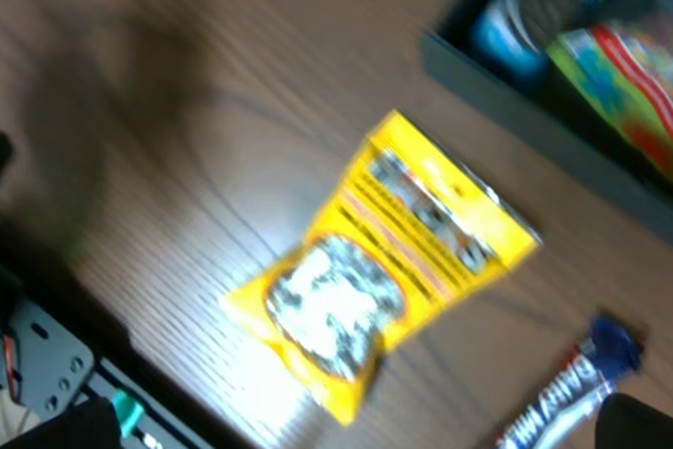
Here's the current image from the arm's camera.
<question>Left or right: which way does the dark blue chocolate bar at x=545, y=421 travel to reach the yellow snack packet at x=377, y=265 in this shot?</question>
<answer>Left.</answer>
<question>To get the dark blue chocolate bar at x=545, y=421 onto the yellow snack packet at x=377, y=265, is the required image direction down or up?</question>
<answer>Up.</answer>
